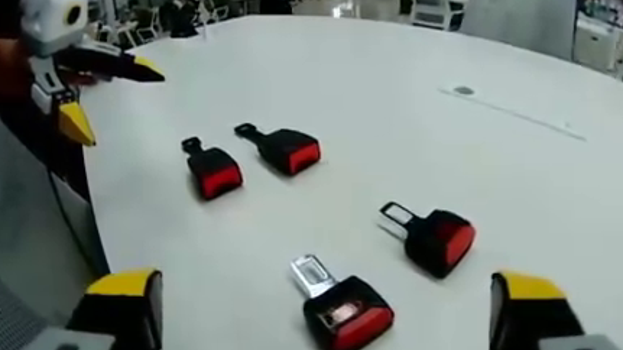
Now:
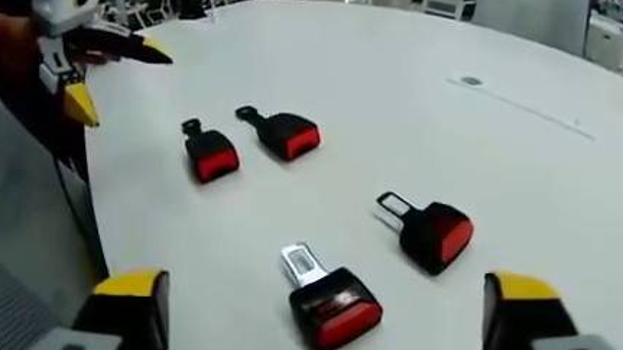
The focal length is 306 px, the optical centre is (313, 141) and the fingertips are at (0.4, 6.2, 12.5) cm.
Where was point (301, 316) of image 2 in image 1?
[315, 324]
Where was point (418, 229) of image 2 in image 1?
[422, 236]
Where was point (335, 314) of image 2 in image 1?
[349, 320]
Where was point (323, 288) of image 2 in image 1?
[335, 296]
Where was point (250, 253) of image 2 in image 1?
[259, 267]
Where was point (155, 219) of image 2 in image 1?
[160, 236]
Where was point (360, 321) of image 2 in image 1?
[374, 326]
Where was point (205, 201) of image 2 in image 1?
[211, 218]
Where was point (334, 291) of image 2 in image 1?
[347, 298]
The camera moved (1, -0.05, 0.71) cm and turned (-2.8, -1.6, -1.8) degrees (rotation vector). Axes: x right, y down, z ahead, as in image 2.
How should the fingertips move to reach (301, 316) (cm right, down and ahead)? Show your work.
In image 1: (315, 324)
Lens distortion: large, but it mostly cancels out here
Corrected for the turn = (315, 324) rotated by (2.8, 1.6, 1.8) degrees = (318, 304)
Shift in x = 318 - 301 = 17 px
Pixels from centre = 318 - 313 = 5 px
Depth = (focal length * move right - pixels from centre * move ahead) / shift = (306 * 1 - 5 * 0.71) / 17 = (306 - 3.55) / 17 = 302.45 / 17 = 17.8 cm
Right of the camera ~ -0.8 cm
Down from the camera ~ 11.5 cm
Offset = (right, down, depth) - fingertips = (-0.8, 11.5, 17.8) - (0.4, 6.2, 12.5) = (-1.2, 5.3, 5.3) cm
Would the fingertips close on that exact spot? no
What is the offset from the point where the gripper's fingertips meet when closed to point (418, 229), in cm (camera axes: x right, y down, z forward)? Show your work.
In image 1: (422, 236)
Lens distortion: small
Corrected for the turn = (422, 236) rotated by (2.8, 1.6, 1.8) degrees = (427, 224)
Shift in x = 427 - 418 = 9 px, too small to triangulate
Depth by eye ~ 21.7 cm
Right of the camera ~ 8.0 cm
Down from the camera ~ 6.7 cm
Offset = (right, down, depth) - fingertips = (8.0, 6.7, 21.7) - (0.4, 6.2, 12.5) = (7.6, 0.5, 9.2) cm
Would the fingertips close on that exact spot? no
